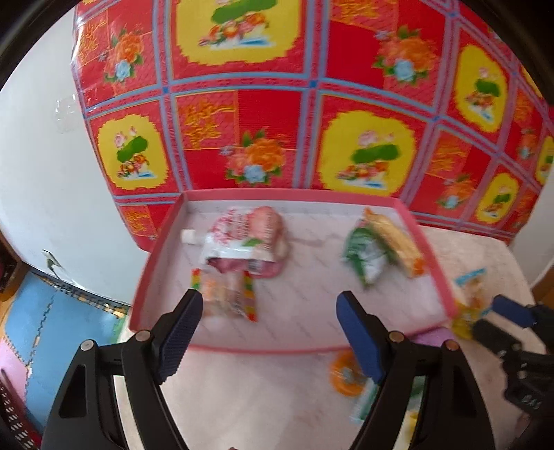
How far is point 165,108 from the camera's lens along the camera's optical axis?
0.176 meters

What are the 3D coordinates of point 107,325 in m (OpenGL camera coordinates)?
(-0.677, -0.377, -0.640)

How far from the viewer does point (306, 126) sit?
19.2 cm

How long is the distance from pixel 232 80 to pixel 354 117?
12.6cm

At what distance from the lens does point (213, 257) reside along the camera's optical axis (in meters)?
0.182

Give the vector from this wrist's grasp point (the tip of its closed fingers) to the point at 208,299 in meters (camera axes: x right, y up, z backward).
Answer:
(-0.045, -0.014, -0.022)

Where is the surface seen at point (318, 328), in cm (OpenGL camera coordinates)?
(4.1, -7.6, -15.9)

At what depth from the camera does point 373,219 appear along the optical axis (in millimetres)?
204

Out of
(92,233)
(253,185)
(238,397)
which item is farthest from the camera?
(92,233)

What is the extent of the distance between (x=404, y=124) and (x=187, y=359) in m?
0.304

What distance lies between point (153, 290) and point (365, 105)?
267mm

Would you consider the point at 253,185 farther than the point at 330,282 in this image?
Yes

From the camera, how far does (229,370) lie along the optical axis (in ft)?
0.440

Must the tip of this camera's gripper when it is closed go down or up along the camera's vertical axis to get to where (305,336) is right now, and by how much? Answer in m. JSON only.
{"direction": "down", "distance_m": 0.046}

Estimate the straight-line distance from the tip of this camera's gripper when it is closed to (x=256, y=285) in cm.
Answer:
5.7

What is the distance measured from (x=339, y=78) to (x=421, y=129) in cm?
11.2

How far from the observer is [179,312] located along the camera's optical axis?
0.279 ft

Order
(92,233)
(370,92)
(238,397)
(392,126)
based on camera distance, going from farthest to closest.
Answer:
1. (92,233)
2. (392,126)
3. (370,92)
4. (238,397)

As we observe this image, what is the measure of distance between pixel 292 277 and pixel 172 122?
0.671ft

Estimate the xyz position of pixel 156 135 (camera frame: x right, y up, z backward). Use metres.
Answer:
(-0.128, 0.115, -0.198)

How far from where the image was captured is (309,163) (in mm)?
223

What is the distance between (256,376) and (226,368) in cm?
2.4

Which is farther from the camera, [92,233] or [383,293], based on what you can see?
[92,233]

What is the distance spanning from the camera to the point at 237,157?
0.726 feet

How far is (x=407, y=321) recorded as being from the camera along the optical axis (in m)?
0.158

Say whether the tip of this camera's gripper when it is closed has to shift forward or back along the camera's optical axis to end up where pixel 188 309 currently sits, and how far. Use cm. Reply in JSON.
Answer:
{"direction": "back", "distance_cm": 4.0}

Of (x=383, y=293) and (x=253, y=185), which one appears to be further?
(x=253, y=185)
